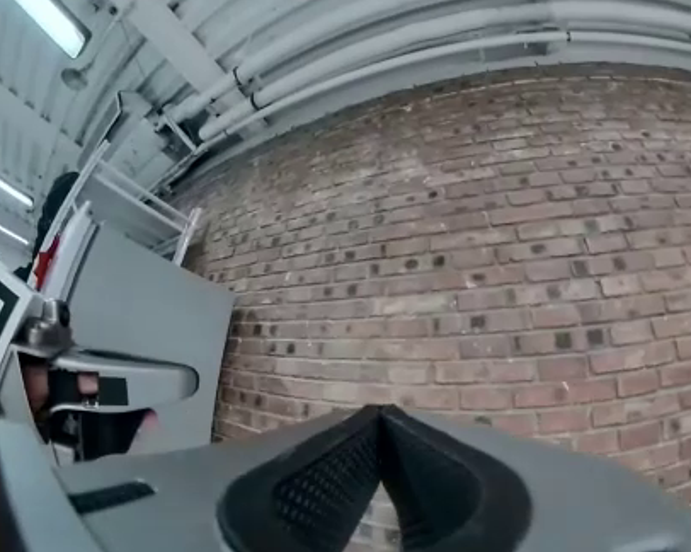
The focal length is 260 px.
1. Quick one: the point at (184,217) nearer the lens than the point at (436,321)? Answer yes or no.
No
2. How long would a straight line from the point at (376,147) to the point at (184,217) be? Roughly is fine. Say it as you would aloud.
One hundred five centimetres
3. Can you tell how far the point at (426,176) is from the camera? Roughly is fine. Say it as you would aloud.
Eighty centimetres
4. Which of the point at (552,433) and the point at (376,147) is the camera farther from?
The point at (376,147)
5. Depth-wise, which is further back, the point at (242,149) or the point at (535,435)?
The point at (242,149)
6. what is distance between the point at (426,176) and the point at (535,435)
Roughly is fine. Say it as you would aloud.
Eighty centimetres
